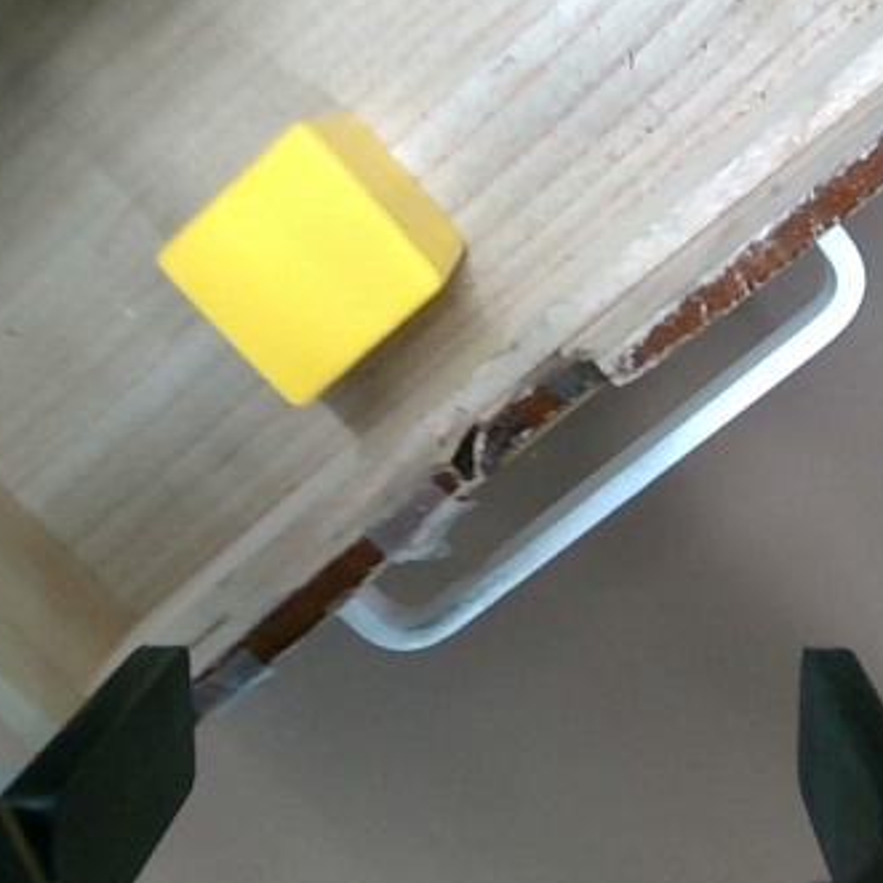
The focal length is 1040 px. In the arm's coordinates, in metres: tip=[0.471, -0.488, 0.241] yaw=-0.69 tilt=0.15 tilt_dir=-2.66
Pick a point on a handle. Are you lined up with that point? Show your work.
Handle: pixel (638, 462)
Going straight down, the gripper lands at: (577, 308)
Gap right in the image ≈ 0.022 m
Gap up in the image ≈ -0.006 m
Image right, in the arm's axes = (cos(yaw), sin(yaw)) = (cos(-0.69), sin(-0.69)) = (0.771, -0.637)
Image up, in the arm's axes = (-sin(yaw), cos(yaw)) = (0.637, 0.771)
Move = gap right × image right + gap up × image up = 0.022 × (0.771, -0.637) + (-0.006) × (0.637, 0.771) = (0.013, -0.019) m
Target = tip + move = (0.471, -0.488) + (0.013, -0.019) = (0.484, -0.507) m
Distance to move = √(0.013² + (-0.019)²) = 0.023 m
Lined up (within 0.02 m)? 0.023 ≥ 0.02, so no
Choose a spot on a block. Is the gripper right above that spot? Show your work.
Block: pixel (310, 260)
Going straight down, the gripper lands at: (577, 308)
Gap right in the image ≈ -0.053 m
Gap up in the image ≈ 0.053 m
Image right, in the arm's axes = (cos(yaw), sin(yaw)) = (cos(-0.69), sin(-0.69)) = (0.771, -0.637)
Image up, in the arm's axes = (-sin(yaw), cos(yaw)) = (0.637, 0.771)
Move = gap right × image right + gap up × image up = -0.053 × (0.771, -0.637) + 0.053 × (0.637, 0.771) = (-0.007, 0.075) m
Target = tip + move = (0.471, -0.488) + (-0.007, 0.075) = (0.464, -0.413) m
Distance to move = √((-0.007)² + 0.075²) = 0.075 m
Lined up (within 0.02 m)? 0.075 ≥ 0.02, so no
